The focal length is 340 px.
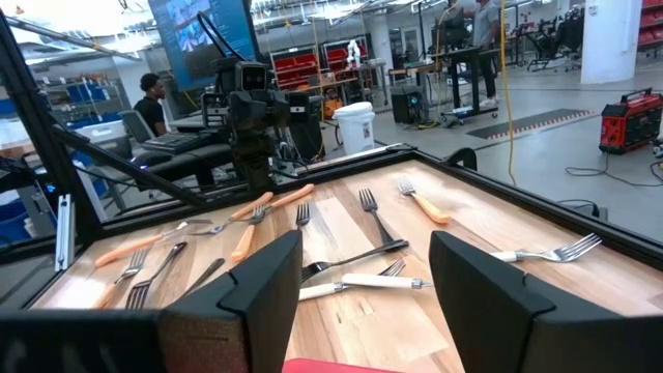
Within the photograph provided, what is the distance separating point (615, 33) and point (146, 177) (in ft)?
19.906

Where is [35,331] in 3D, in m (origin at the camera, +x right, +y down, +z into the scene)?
(-0.031, 0.015, 0.035)

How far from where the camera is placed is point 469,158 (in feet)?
2.231

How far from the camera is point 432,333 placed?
0.306 m

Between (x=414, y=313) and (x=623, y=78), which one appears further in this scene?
(x=623, y=78)

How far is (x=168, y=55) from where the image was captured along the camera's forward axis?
5.018 feet

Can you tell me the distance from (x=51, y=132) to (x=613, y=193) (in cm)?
275.8

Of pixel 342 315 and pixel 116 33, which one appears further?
pixel 116 33

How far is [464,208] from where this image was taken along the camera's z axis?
52.0 centimetres

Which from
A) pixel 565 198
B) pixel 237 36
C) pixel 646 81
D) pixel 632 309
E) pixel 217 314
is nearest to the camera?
pixel 217 314

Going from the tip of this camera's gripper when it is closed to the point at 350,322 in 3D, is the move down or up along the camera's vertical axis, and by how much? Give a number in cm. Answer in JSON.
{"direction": "down", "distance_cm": 11.6}

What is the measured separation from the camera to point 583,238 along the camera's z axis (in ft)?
1.259

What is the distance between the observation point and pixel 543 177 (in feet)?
8.290

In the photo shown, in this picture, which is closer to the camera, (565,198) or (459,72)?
(565,198)

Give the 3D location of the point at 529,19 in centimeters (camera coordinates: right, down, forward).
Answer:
(317.9, -277.6, 546.2)

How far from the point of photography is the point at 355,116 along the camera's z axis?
12.418 ft

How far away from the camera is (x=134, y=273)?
1.682ft

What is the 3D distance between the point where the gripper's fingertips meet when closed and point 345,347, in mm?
236

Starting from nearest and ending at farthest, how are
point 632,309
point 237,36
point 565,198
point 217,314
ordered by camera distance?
point 217,314, point 632,309, point 237,36, point 565,198

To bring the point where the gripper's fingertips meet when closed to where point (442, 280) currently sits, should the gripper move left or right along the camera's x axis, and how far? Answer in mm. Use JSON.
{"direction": "right", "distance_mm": 20}

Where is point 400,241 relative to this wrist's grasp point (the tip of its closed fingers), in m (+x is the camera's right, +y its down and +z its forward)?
(0.076, 0.054, 0.347)

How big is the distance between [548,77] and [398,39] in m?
2.724

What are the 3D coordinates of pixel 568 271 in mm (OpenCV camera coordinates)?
(243, 88, 348)

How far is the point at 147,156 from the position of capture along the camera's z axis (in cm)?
104.4

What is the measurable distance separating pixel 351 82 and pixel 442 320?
17.279 feet

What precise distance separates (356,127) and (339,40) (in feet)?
6.913

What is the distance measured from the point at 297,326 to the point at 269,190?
0.441 metres
